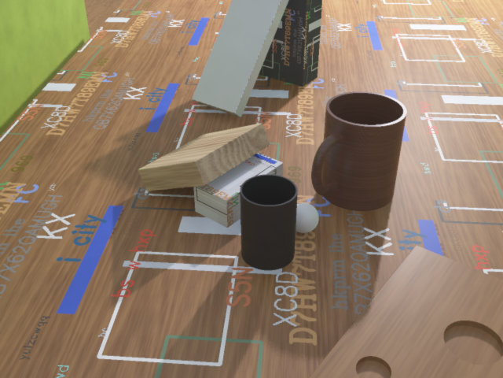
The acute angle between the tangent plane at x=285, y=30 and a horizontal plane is 90 deg.
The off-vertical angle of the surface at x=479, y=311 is 90 deg.
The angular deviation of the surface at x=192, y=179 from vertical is 0 deg.
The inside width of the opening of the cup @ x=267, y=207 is 5 centimetres.
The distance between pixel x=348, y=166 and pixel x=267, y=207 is 13 centimetres.
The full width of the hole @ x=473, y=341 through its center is 4 centimetres.
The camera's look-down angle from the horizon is 34 deg.
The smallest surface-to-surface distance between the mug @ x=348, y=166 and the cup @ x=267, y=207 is 4 centimetres.
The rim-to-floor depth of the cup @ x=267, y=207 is 7 centimetres.
